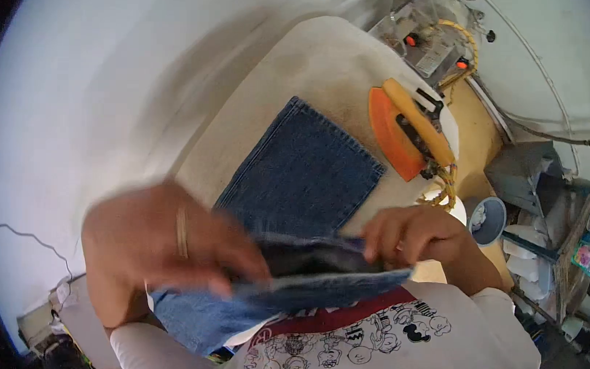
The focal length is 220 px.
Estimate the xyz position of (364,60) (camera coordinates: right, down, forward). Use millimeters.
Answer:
(143, -266, 407)

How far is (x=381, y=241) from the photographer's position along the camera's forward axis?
0.614 ft

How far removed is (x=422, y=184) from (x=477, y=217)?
1071 millimetres

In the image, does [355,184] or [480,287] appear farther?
[355,184]

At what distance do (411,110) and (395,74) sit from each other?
0.501 feet

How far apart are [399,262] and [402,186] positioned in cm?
28.4

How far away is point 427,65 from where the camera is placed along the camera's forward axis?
1.280 feet

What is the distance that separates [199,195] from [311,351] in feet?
1.396

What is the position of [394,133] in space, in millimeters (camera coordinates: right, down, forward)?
(190, -99, 393)

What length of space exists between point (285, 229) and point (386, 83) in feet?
1.137

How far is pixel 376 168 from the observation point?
40.3 centimetres

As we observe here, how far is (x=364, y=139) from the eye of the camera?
431 mm

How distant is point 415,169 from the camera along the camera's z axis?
0.398 m

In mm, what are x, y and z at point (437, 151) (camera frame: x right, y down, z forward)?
(224, -52, 299)

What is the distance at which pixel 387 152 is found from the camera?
1.356ft

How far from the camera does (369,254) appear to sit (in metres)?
0.189

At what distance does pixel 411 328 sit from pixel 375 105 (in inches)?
15.24

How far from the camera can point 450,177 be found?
12.61 inches

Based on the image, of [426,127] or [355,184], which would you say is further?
[355,184]

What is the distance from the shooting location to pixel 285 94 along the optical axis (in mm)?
444
